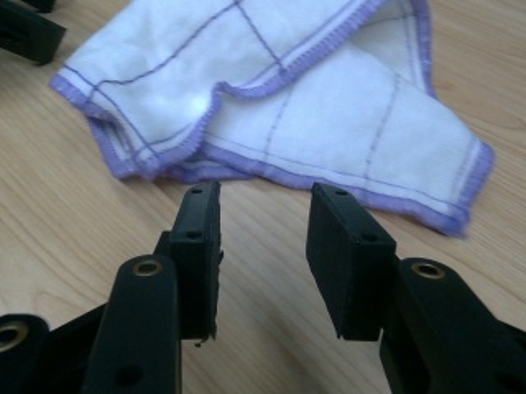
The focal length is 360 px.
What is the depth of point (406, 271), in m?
0.068
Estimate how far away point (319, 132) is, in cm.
16.0
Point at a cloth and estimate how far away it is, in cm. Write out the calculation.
Pixel: (275, 89)
Opposite edges: (72, 55), (461, 121)
Size in the image = sqrt((461 - 72)^2 + (121 - 55)^2) = 395 px
Physical size ≈ 17.2 cm
Depth = focal length * physical size / size in the image = 360 * 17.2 / 395 = 15.7 cm
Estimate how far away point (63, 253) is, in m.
0.141
